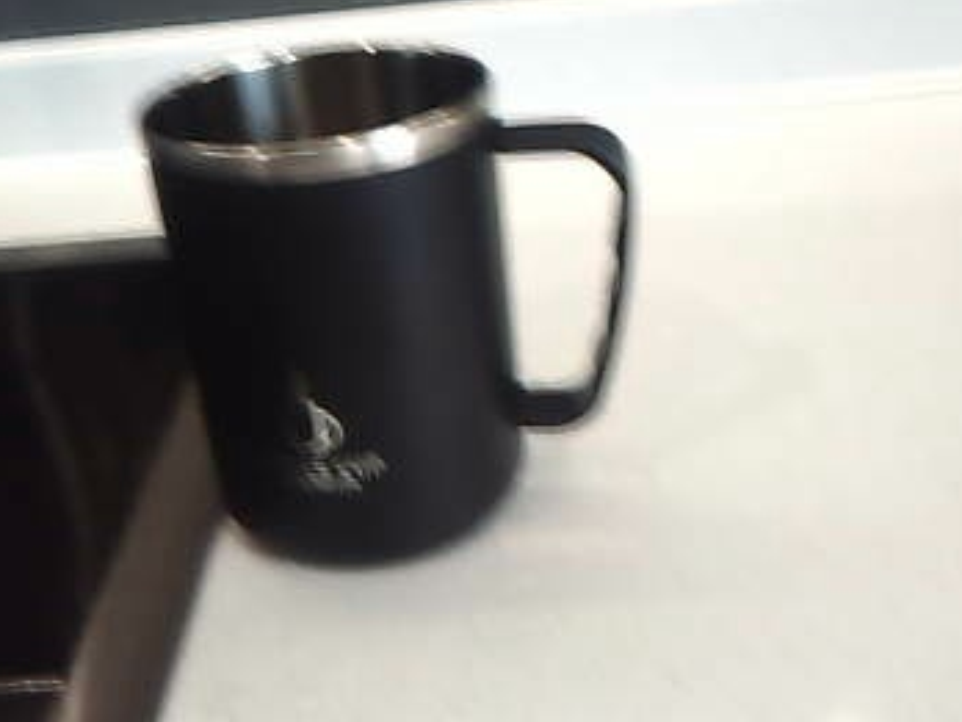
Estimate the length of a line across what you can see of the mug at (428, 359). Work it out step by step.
Real span ≈ 12.8 cm
Edge pixels: (365, 48), (465, 536)
Span in pixels = √((465 - 365)² + (536 - 48)²) = 498 px
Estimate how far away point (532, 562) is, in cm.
30.4
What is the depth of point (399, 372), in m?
0.284
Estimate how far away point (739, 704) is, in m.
0.258
